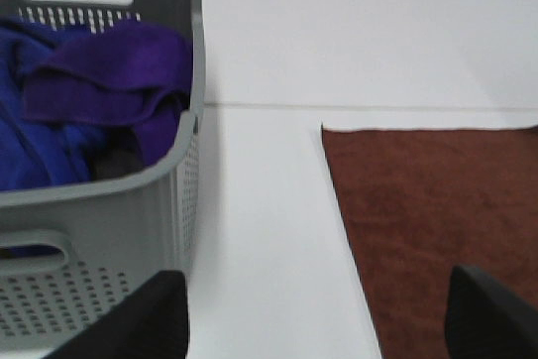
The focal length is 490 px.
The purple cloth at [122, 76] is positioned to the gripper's left.
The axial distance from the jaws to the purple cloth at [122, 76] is 36.6 cm.
